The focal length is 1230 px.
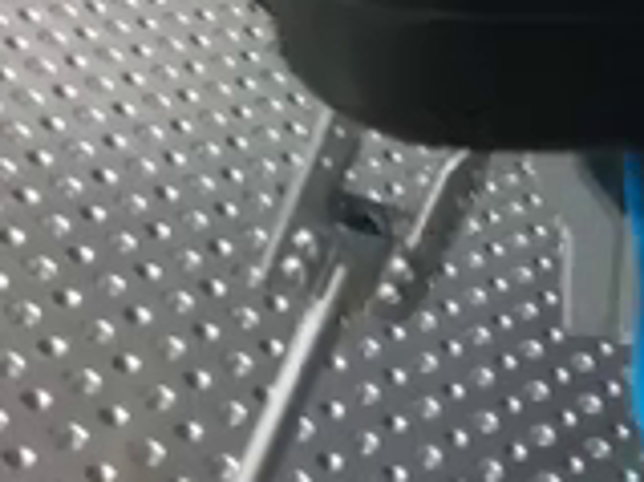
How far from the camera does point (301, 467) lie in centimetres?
35.1

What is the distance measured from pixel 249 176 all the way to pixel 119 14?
3.86 inches

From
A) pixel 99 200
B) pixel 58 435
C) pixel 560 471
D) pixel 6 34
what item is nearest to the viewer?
pixel 58 435

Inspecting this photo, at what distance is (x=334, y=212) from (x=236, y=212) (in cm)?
19.7

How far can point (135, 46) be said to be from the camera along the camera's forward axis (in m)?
0.486

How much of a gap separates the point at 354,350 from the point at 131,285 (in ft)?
0.231

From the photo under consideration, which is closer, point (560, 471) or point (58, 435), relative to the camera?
point (58, 435)

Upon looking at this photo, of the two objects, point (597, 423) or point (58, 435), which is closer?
point (58, 435)

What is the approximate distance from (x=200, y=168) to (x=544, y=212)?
140mm

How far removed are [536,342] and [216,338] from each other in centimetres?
11.5

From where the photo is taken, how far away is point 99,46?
477 mm

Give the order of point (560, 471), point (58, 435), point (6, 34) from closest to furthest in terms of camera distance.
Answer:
point (58, 435) → point (560, 471) → point (6, 34)

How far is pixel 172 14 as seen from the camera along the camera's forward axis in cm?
51.1

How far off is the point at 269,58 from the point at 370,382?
17.4 centimetres

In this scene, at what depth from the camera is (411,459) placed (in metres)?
0.366

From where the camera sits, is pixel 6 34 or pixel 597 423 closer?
pixel 597 423

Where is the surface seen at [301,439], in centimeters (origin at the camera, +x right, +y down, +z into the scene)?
(-0.6, 5.8, 36.3)

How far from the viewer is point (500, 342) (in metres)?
0.419

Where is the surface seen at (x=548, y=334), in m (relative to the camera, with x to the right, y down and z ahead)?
(0.080, 0.033, 0.434)

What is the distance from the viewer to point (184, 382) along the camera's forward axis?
36.2 centimetres

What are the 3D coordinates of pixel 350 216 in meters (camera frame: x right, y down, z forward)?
(0.005, -0.005, 0.235)

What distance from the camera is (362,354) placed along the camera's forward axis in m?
0.395

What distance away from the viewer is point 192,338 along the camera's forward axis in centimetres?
37.6
